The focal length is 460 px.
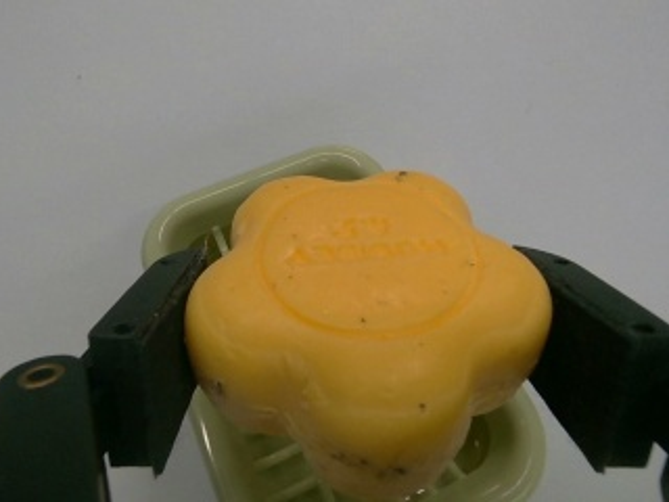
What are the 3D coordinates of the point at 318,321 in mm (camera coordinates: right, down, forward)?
(-2, 10, 66)

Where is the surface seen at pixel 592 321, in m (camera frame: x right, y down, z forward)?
(0.041, 0.011, 0.074)

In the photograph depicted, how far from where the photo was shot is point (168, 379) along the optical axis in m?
0.072

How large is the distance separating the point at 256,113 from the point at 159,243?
9.1 centimetres

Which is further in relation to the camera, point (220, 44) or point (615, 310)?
point (220, 44)

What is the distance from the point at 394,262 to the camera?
0.242 feet

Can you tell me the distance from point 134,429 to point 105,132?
0.562 feet

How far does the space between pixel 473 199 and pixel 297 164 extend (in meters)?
0.078

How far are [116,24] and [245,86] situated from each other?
84 mm

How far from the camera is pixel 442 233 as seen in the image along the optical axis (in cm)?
7.8

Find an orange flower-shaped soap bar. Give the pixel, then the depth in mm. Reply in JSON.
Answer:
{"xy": [368, 314], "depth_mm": 67}

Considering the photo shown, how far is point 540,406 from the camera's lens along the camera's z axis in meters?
0.153

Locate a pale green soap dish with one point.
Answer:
[327, 172]

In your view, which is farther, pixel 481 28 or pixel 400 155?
pixel 481 28

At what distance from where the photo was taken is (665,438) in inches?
2.73

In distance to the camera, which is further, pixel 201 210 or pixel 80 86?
pixel 80 86

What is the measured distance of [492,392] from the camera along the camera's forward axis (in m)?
0.075

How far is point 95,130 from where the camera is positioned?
0.199m

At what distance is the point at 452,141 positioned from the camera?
20.3 cm
